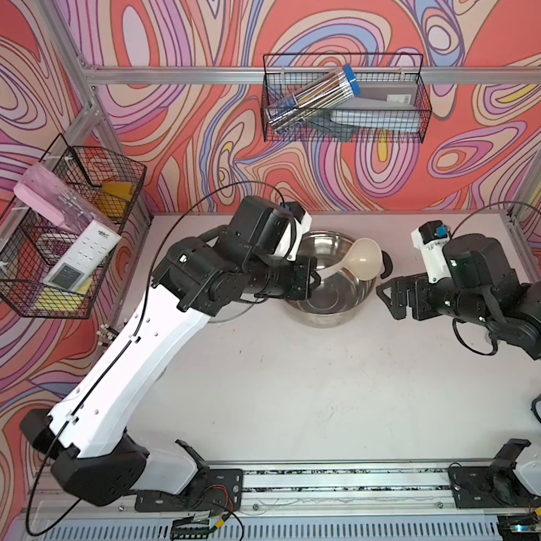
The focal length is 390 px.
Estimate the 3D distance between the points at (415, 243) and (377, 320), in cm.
41.5
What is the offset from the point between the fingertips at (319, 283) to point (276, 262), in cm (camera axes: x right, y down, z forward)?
-6.1, -4.0, -11.9
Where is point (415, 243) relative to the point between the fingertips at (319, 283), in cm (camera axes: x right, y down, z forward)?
15.3, -6.7, -3.7
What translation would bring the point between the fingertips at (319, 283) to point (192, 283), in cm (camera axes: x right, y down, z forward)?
-13.8, -2.2, -24.7
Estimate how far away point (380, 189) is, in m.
1.210
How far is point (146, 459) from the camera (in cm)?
46.0
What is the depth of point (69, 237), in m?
0.704
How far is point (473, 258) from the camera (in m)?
0.476
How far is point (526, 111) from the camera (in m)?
1.011
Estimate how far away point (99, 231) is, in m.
0.691
